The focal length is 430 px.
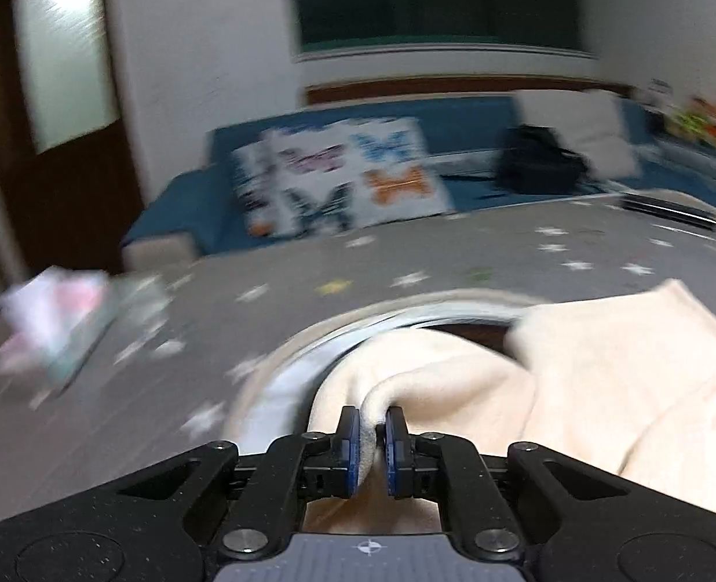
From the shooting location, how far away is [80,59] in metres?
1.609

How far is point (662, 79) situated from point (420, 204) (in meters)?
1.857

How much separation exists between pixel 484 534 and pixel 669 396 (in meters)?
0.245

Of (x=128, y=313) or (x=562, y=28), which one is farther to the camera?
(x=562, y=28)

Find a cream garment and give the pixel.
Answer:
(628,386)

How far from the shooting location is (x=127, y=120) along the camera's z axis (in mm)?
1603

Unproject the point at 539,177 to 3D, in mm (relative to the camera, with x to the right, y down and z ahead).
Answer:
(689, -442, 1505)

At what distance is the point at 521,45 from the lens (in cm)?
223.7

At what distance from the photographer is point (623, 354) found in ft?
0.855

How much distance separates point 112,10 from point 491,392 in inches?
81.06

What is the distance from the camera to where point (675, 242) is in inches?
16.66

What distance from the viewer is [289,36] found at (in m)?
1.609

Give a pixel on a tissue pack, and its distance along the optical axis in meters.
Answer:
(56, 310), 0.321 meters

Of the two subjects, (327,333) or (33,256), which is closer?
(327,333)

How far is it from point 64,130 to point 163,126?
0.704 meters

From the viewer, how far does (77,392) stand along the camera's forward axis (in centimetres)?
30.3

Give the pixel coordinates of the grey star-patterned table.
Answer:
[108,426]

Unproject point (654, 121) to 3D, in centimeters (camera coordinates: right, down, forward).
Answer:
(160.0, -95.2, 180.8)

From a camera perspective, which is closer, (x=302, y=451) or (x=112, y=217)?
(x=302, y=451)

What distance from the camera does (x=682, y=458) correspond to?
174 mm
